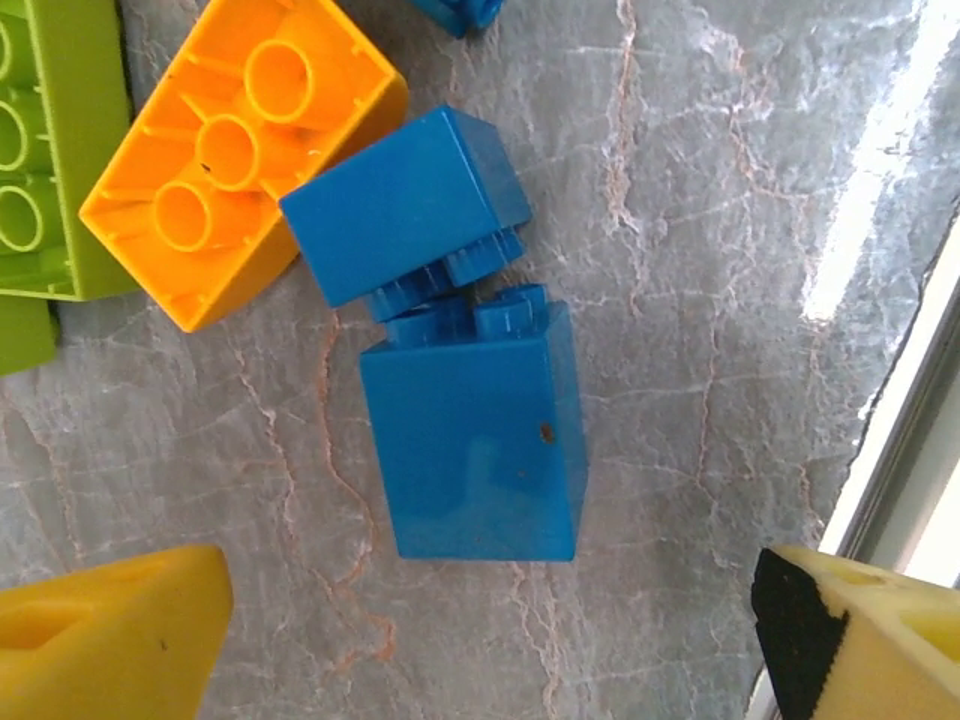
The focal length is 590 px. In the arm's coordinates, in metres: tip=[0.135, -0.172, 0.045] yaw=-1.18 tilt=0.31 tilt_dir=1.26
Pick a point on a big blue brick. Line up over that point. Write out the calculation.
Big blue brick: at (473, 450)
Where the gripper would land: (490, 556)
Error right in the image: about -0.003 m
Error up in the image: about 0.020 m
Image right, in the arm's axes = (cos(yaw), sin(yaw)) = (cos(-1.18), sin(-1.18)) = (0.381, -0.925)
Image up, in the arm's axes = (-sin(yaw), cos(yaw)) = (0.925, 0.381)
Move = error right * image right + error up * image up = -0.003 * (0.381, -0.925) + 0.020 * (0.925, 0.381) = (0.017, 0.010) m
New position = tip + move = (0.135, -0.172) + (0.017, 0.010) = (0.152, -0.162) m
Distance to move = sqrt(0.017^2 + 0.010^2) = 0.01972 m
Lined up before the move (within 0.02 m)? 0.01972 < 0.02, so yes
